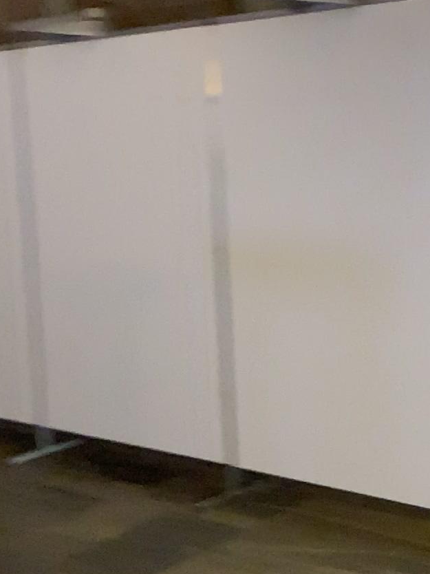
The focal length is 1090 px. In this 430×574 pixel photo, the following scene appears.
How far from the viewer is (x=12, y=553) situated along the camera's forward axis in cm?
405

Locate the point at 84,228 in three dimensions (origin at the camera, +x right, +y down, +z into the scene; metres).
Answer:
(-0.59, -0.26, 4.96)

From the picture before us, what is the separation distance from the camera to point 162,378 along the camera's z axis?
478cm

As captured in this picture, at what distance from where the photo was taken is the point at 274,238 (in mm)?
4233

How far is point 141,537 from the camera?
4.13m

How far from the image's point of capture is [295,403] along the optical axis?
4.29 meters

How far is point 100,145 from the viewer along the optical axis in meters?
4.81

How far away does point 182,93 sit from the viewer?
14.7 ft

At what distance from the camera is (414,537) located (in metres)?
3.96

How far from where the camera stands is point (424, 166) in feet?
12.3

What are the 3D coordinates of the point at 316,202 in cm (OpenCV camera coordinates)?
(38, -32, 407)
